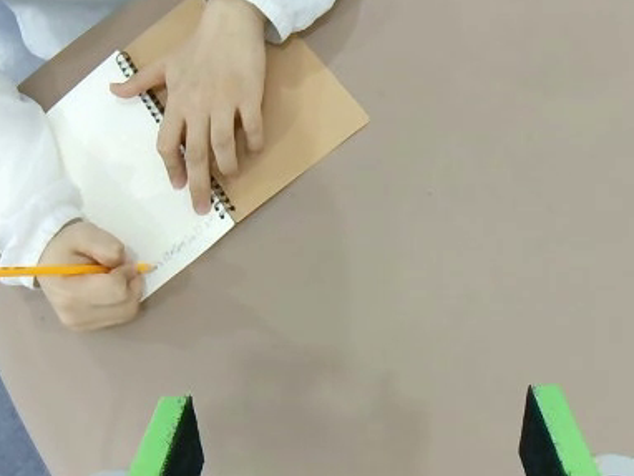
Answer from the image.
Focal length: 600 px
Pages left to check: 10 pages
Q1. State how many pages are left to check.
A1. There are 10 pages left to check.

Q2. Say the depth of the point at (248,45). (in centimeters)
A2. 46.3 cm.

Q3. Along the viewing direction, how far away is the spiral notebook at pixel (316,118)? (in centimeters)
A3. 49.3 cm.

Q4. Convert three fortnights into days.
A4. 42 days

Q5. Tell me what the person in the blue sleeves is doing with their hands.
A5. The sleeves are white; they're writing.

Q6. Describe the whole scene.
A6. A person in white sleeves is writing in an open spiral notebook at the upper left of a plain brownish-grey table. Two green-and-black gripper fingers show at the bottom edge, and the rest of the table is mostly empty.

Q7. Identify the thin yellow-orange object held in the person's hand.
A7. It is a pencil.

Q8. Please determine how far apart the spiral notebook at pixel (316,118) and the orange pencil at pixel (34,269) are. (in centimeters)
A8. 26.2 cm.

